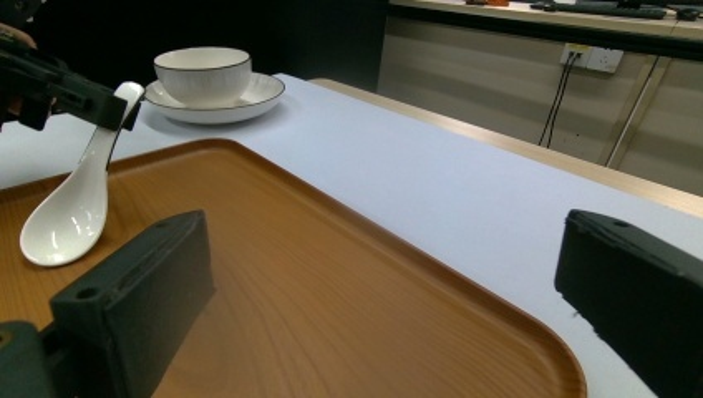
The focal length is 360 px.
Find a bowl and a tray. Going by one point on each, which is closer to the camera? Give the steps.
Bowl: at (203, 73), depth ~ 40.2 cm
Tray: at (340, 317), depth ~ 20.4 cm
Comparison: 20.4 < 40.2
Closer to the camera: tray
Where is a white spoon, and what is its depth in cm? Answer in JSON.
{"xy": [65, 224], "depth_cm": 24.0}
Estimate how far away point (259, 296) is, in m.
0.215
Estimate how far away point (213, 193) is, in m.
0.309
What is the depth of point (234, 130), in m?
0.437
